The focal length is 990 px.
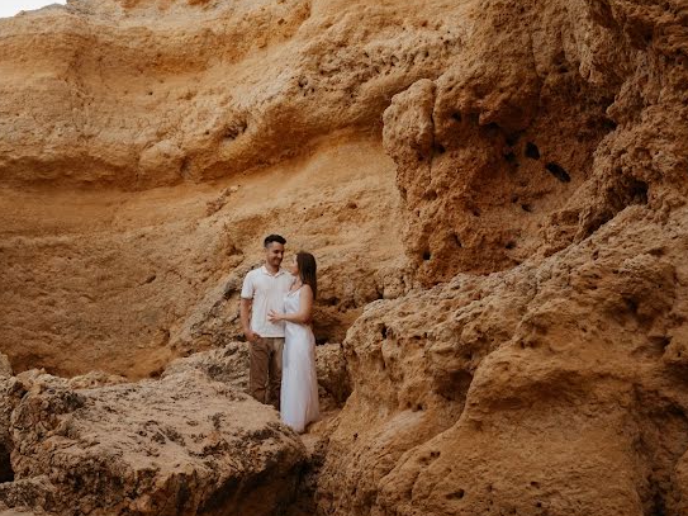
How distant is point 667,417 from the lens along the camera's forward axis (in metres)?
2.99

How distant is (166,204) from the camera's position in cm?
1021

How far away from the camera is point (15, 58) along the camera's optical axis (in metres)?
10.7

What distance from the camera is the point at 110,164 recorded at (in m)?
10.3

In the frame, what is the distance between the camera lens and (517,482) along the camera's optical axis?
293 centimetres

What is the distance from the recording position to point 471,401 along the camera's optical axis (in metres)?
3.13

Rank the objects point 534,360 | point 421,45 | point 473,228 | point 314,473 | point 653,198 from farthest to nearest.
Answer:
point 421,45
point 473,228
point 314,473
point 653,198
point 534,360

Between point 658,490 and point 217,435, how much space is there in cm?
181

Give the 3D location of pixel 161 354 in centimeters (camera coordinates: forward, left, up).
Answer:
(882, 163, -86)

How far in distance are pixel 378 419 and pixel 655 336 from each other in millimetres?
1216

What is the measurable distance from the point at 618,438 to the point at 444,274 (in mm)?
2777

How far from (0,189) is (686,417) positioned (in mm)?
8338

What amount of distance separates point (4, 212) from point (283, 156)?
285cm

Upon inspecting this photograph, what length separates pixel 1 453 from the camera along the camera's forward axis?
183 inches

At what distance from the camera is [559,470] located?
2.89 meters

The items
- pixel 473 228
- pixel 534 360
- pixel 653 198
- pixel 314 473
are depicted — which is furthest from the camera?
pixel 473 228

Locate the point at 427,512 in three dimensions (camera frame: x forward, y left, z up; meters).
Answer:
(3.06, -0.25, -0.77)

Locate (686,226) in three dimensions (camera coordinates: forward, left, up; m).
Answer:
(3.27, -1.09, 0.10)

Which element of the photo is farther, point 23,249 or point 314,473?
point 23,249

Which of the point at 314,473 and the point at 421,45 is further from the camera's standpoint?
the point at 421,45

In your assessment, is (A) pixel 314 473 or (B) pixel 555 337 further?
(A) pixel 314 473

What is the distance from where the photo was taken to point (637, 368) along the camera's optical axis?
9.96 feet

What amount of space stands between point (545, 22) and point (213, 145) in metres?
5.49
